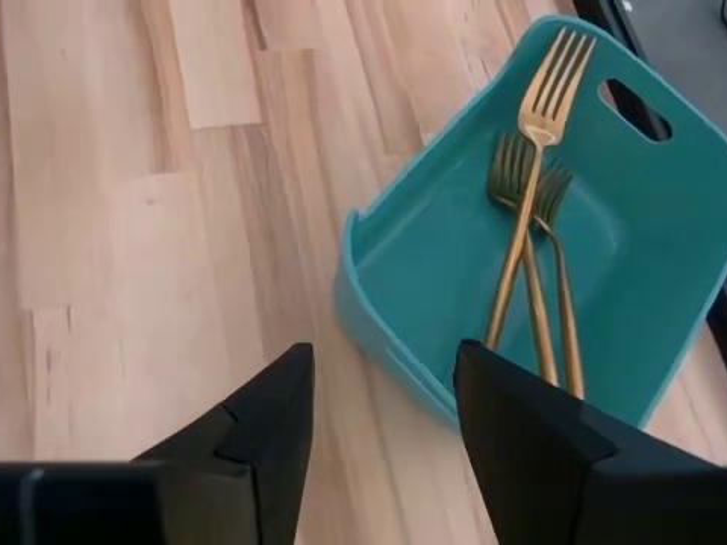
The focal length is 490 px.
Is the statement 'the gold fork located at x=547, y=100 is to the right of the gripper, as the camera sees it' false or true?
true
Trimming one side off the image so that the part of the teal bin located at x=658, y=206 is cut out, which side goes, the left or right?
right
